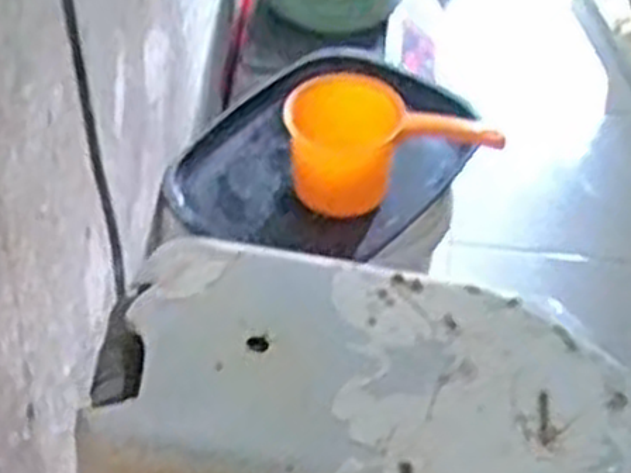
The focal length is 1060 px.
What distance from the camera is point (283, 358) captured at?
0.603m

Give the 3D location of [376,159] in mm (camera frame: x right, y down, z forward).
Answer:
(74, -93, 1284)

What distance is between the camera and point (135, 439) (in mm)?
564

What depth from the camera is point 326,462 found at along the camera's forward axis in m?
0.559

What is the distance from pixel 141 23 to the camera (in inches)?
45.92

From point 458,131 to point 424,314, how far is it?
71.1 cm

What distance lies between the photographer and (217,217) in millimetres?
1288

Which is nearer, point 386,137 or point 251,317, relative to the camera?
point 251,317

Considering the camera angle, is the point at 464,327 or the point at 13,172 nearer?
the point at 464,327

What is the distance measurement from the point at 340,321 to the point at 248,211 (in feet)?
2.290

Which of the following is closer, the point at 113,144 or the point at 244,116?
the point at 113,144

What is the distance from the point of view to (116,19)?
108.5cm

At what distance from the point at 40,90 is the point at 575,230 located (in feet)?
3.835

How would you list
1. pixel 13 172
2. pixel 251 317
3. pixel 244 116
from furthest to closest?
pixel 244 116 > pixel 13 172 > pixel 251 317

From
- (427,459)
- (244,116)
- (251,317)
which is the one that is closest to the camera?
(427,459)

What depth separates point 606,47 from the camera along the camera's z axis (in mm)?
2231

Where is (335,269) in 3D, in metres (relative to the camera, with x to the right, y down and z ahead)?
(0.013, 0.020, 0.650)

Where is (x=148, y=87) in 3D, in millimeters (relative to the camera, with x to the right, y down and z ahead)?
(-188, -168, 1214)

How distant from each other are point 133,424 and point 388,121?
766 mm

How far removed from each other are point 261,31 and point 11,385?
3.185ft

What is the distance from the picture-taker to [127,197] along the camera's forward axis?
1.115 meters

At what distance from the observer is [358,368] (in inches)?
23.41

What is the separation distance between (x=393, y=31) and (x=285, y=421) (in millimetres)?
1331
